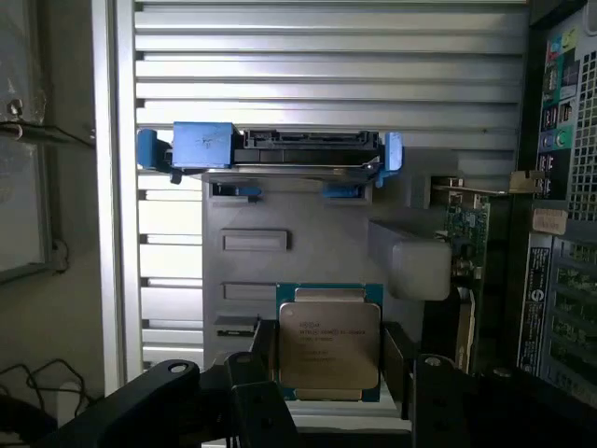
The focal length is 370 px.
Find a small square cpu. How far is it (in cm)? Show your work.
Pixel: (328, 340)
Edges: (329, 285), (329, 399)
Size in pixels = 399 - 285 = 114 px
Physical size: about 4.6 cm
Depth = focal length * physical size / size in pixels = 370 * 4.6 / 114 = 14.9 cm
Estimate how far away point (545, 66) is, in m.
0.285
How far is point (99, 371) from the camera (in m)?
1.223
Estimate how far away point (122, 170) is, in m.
0.327
